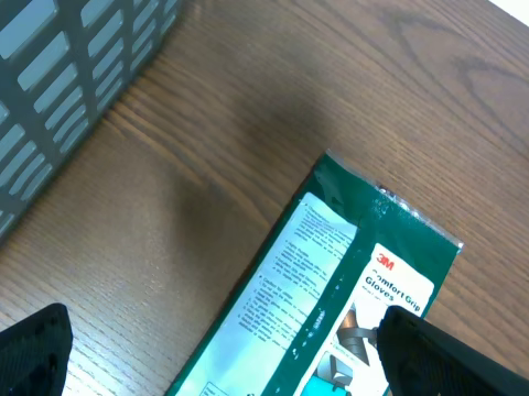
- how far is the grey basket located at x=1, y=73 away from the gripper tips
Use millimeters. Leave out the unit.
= 108
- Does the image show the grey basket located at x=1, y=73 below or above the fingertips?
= above
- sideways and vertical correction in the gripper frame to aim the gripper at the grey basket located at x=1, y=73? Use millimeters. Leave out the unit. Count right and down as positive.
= [-73, -58]
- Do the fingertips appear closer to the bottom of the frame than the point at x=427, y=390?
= no
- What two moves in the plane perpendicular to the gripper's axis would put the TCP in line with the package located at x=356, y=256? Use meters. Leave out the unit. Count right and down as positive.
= [0.105, 0.092]
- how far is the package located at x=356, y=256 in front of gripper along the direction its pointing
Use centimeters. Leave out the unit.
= 16.1
